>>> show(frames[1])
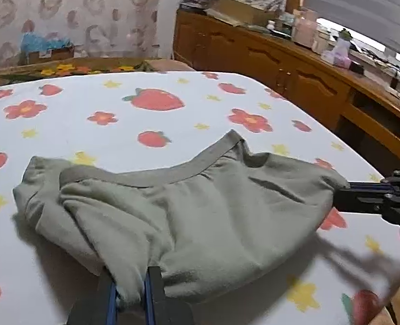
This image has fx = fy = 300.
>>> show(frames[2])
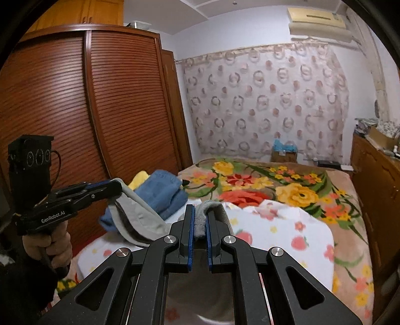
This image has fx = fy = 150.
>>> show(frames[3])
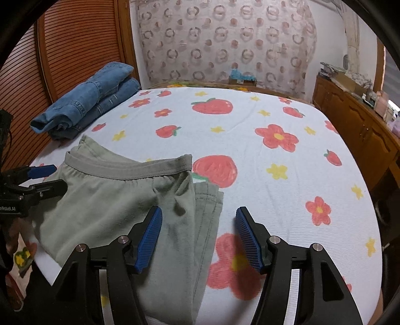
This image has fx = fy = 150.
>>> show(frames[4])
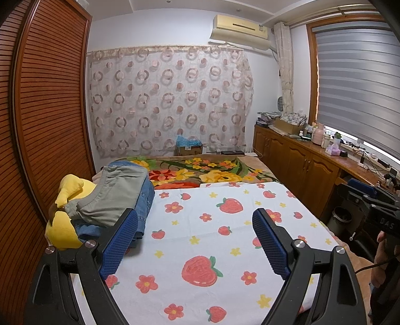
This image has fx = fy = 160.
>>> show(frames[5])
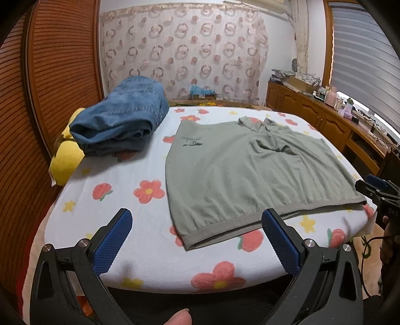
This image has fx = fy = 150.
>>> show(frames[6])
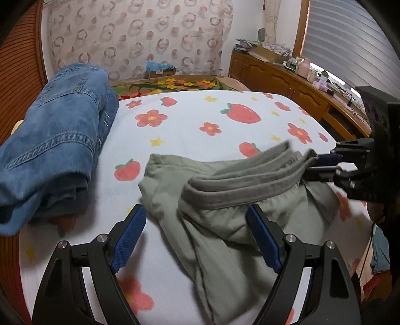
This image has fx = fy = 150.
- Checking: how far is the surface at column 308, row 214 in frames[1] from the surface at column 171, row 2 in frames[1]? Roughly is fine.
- They're about 2221 mm apart.
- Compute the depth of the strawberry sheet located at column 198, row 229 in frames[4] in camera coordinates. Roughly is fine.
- It's 368 mm away.
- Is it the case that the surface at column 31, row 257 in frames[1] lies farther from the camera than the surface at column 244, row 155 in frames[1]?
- no
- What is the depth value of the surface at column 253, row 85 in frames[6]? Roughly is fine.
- Around 1499 mm.
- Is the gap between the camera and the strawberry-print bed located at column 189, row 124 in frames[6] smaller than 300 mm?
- yes
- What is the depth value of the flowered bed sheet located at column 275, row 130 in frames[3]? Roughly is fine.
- Close to 213 mm.
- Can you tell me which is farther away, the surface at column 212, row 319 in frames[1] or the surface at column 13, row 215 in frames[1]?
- It would be the surface at column 13, row 215 in frames[1].
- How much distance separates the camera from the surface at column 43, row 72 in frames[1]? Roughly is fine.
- It's roughly 1132 mm from the lens.
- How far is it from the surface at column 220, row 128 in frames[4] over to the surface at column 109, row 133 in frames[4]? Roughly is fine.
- Estimated: 1516 mm.
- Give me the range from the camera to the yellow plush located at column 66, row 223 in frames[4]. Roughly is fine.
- I'd say 373 mm.
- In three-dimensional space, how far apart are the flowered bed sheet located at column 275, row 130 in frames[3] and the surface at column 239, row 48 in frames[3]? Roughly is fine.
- Best guess: 1712 mm.
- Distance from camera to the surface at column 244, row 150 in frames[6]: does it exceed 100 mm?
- yes
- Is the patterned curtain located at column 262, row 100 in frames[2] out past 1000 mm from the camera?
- yes
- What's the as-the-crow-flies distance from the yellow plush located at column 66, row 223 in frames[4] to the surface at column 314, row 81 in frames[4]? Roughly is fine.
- About 2445 mm apart.
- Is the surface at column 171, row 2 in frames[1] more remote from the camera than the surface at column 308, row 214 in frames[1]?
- yes
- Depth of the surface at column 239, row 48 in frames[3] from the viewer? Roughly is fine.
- Somewhere near 1314 mm.
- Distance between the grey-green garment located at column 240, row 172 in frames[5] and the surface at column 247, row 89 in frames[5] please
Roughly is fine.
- I'd say 2060 mm.
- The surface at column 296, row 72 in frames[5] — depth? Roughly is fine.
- Roughly 1525 mm from the viewpoint.
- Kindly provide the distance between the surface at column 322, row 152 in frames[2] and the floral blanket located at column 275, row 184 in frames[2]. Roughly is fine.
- That's roughly 1106 mm.
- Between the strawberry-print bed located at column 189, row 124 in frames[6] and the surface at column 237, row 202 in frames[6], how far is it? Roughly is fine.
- ~158 mm
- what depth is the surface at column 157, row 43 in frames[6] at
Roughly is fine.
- Somewhere near 1277 mm.
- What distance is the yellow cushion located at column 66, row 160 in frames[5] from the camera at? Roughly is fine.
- Maybe 371 mm.
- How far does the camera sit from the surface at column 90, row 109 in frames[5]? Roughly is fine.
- Its depth is about 232 mm.
